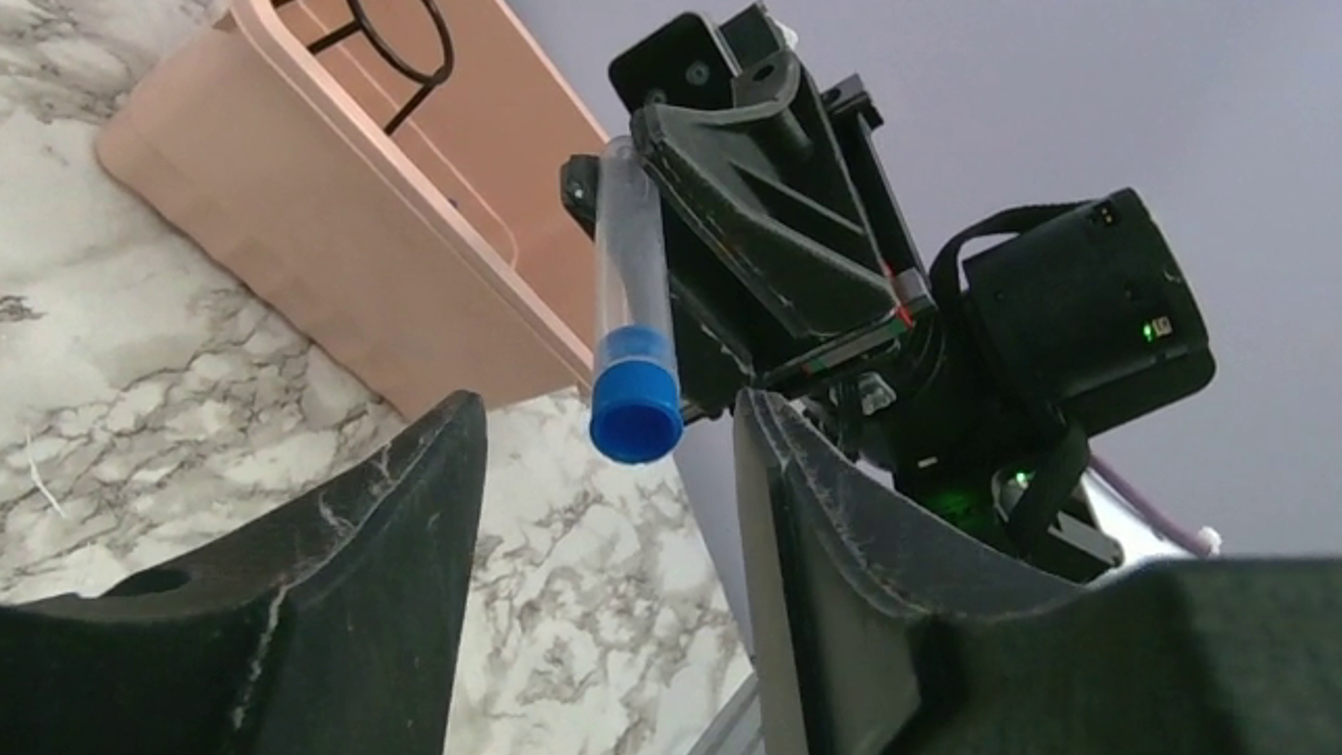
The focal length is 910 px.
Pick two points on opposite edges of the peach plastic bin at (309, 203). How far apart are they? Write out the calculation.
Actual size ≈ 23.1 cm
Opposite edges: (288, 320), (526, 30)
Apparent size = sqrt((526 - 288)^2 + (320 - 30)^2) = 375 px
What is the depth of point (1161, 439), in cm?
72.0
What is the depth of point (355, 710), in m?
0.08
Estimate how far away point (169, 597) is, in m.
0.07
